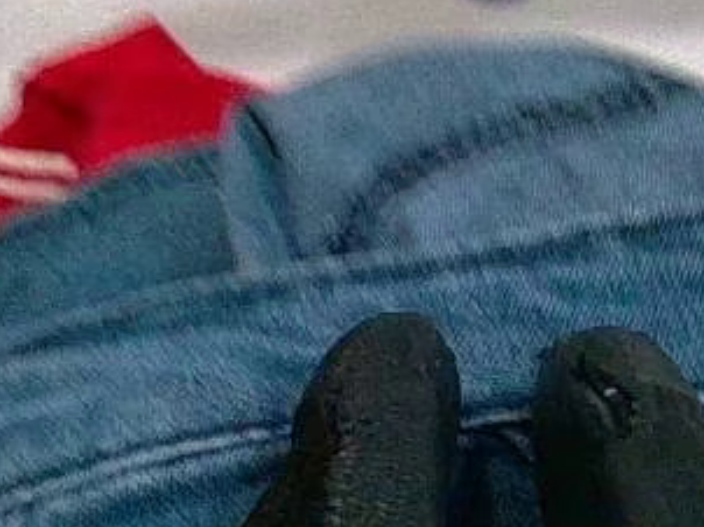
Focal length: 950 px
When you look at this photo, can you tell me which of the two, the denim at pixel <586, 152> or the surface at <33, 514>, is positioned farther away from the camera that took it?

The denim at pixel <586, 152> is the farther one.

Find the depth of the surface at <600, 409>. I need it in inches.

Maybe 2.9 in.

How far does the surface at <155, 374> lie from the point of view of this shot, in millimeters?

Roughly 115 mm from the viewpoint.

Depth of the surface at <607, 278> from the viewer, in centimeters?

Approximately 12.0 cm.

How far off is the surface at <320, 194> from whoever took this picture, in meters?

It's 0.147 m away.

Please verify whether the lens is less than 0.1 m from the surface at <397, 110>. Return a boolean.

False

